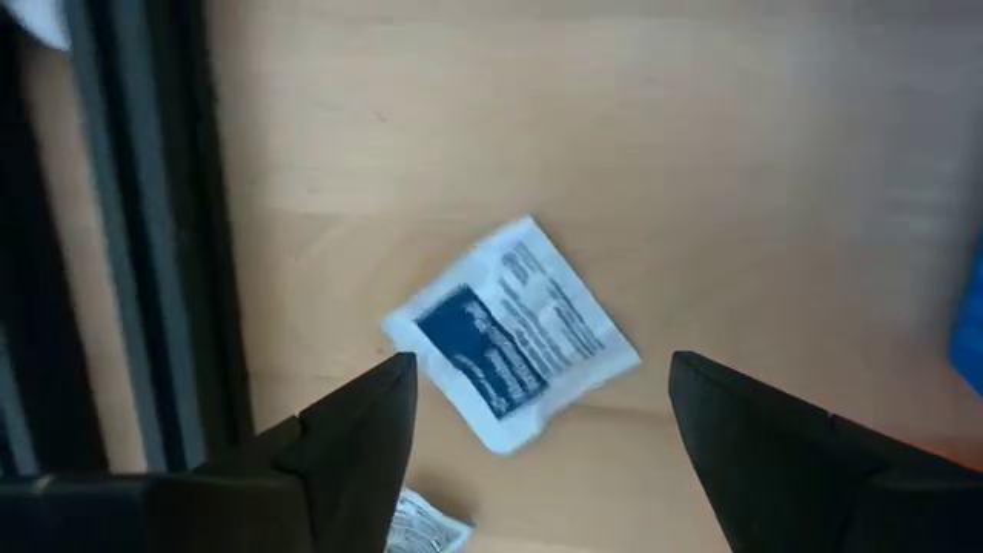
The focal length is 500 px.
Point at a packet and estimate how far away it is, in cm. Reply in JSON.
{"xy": [507, 329], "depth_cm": 12.4}
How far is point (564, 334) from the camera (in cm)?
12.3
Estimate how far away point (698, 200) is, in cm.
11.1
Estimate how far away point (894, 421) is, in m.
0.118
